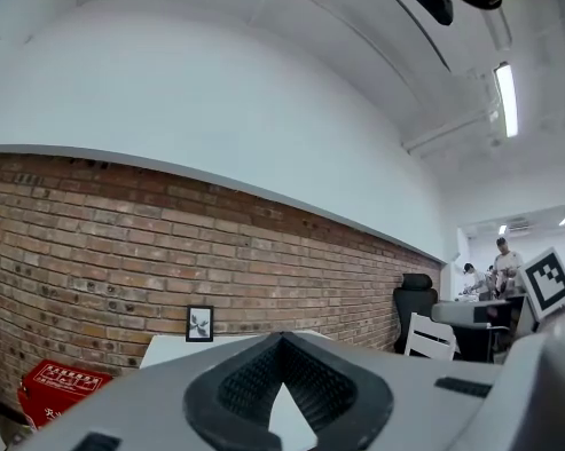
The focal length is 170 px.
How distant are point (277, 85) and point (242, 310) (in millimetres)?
1350

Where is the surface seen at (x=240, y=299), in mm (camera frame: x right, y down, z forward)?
(-196, 341, 737)

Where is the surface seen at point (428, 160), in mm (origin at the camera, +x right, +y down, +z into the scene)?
(2555, -1194, 2482)

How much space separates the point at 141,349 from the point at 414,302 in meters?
2.006

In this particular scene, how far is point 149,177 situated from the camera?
0.649 m

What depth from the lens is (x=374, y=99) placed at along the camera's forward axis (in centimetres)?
171.4

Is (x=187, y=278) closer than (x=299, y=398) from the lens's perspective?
No

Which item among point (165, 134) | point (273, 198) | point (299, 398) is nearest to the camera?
point (299, 398)

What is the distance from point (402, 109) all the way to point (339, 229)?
6.496ft

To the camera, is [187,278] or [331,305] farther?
[331,305]

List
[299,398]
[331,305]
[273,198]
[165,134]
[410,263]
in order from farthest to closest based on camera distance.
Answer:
1. [410,263]
2. [331,305]
3. [273,198]
4. [165,134]
5. [299,398]

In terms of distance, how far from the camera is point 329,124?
1.151 meters

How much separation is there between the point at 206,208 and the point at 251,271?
14.35 inches

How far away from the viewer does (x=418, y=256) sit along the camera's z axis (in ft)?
6.132

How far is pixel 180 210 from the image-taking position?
27.35 inches

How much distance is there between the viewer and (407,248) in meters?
1.703

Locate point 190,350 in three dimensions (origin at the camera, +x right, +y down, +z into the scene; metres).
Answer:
(-0.324, 0.438, 0.470)

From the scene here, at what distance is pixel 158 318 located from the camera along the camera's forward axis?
1.789ft

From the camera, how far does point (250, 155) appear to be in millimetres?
766

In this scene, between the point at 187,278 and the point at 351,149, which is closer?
the point at 187,278

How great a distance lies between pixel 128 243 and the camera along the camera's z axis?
0.557m

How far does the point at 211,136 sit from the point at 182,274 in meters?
0.606

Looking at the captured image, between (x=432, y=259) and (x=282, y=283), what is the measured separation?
2.537 m
